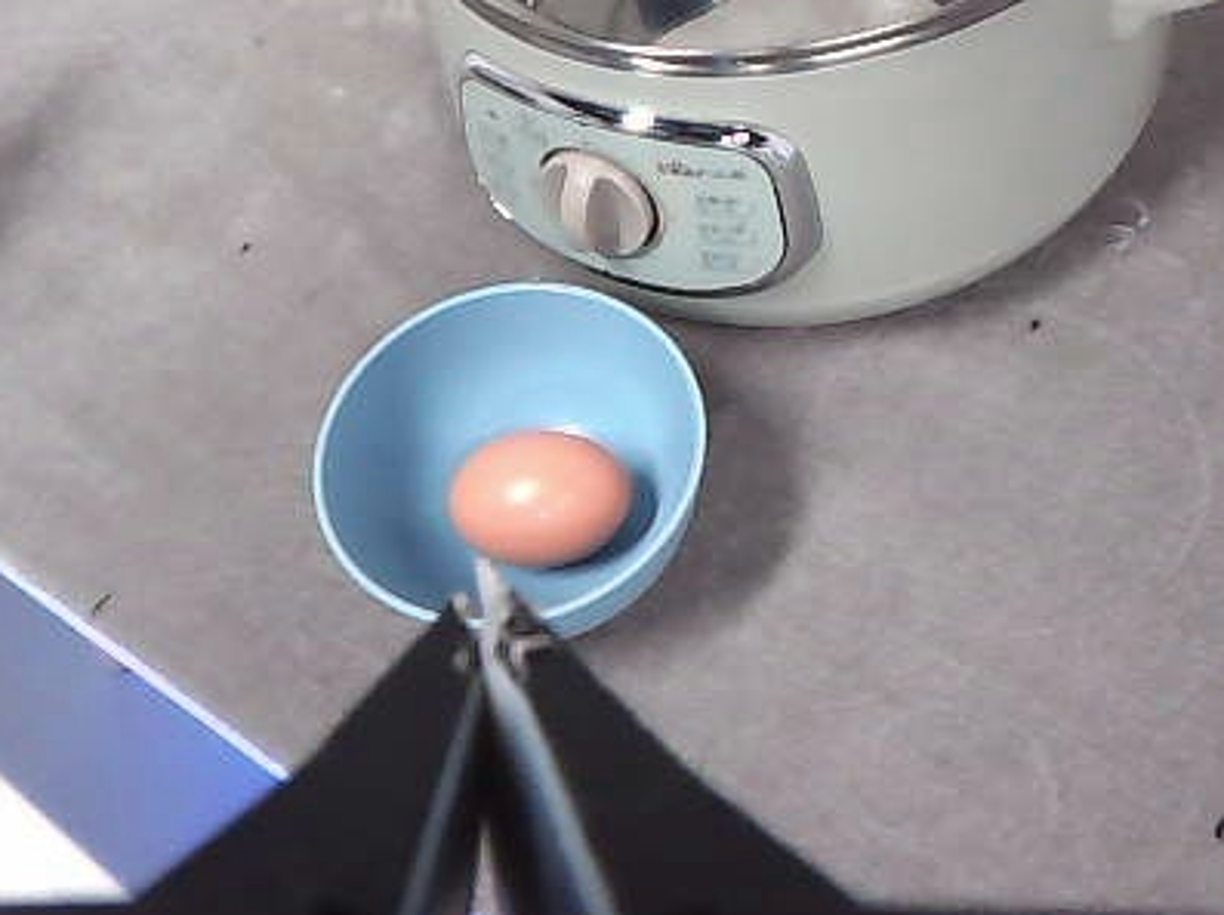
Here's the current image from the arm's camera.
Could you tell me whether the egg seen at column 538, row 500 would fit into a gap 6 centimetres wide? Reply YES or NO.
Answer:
YES
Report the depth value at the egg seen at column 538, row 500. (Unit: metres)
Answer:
0.422 metres
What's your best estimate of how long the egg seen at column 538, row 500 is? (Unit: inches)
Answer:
2.3 inches
